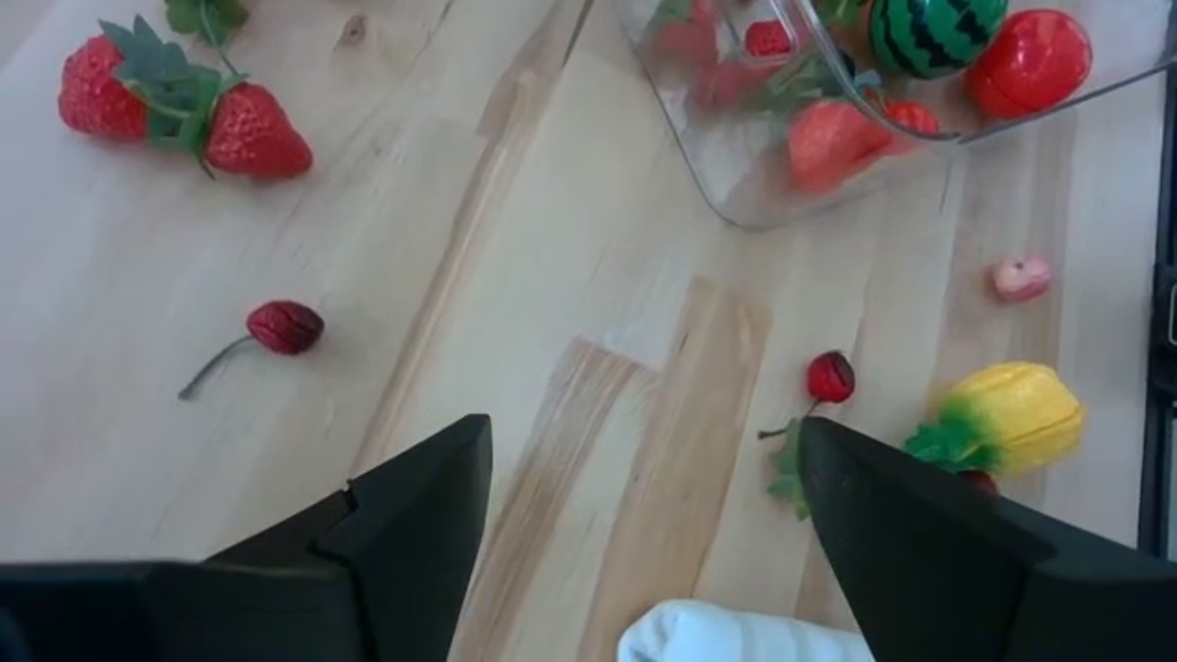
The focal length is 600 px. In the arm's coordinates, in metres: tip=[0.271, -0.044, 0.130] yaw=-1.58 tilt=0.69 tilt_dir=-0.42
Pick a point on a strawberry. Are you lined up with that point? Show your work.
Strawberry: pixel (100, 109)
Spot straight below the gripper: (516, 474)
Offset right in the picture ≈ -0.147 m
Offset up in the picture ≈ 0.113 m
Picture right, in the arm's axes = (cos(yaw), sin(yaw)) = (cos(-1.58), sin(-1.58)) = (-0.009, -1.000)
Picture up, in the arm's axes = (-sin(yaw), cos(yaw)) = (1.000, -0.009)
Move = offset right × picture right + offset up × picture up = -0.147 × (-0.009, -1.000) + 0.113 × (1.000, -0.009) = (0.114, 0.146) m
Target = tip + move = (0.271, -0.044) + (0.114, 0.146) = (0.385, 0.102) m
Length of the move = √(0.114² + 0.146²) = 0.185 m
Lined up (within 0.02 m)? 0.185 ≥ 0.02, so no
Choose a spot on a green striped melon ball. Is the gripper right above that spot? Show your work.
Green striped melon ball: pixel (929, 34)
Spot straight below the gripper: (516, 474)
Offset right in the picture ≈ 0.174 m
Offset up in the picture ≈ 0.198 m
Picture right, in the arm's axes = (cos(yaw), sin(yaw)) = (cos(-1.58), sin(-1.58)) = (-0.009, -1.000)
Picture up, in the arm's axes = (-sin(yaw), cos(yaw)) = (1.000, -0.009)
Move = offset right × picture right + offset up × picture up = 0.174 × (-0.009, -1.000) + 0.198 × (1.000, -0.009) = (0.196, -0.176) m
Target = tip + move = (0.271, -0.044) + (0.196, -0.176) = (0.467, -0.220) m
Length of the move = √(0.196² + (-0.176)²) = 0.263 m
Lined up (within 0.02 m)? 0.263 ≥ 0.02, so no
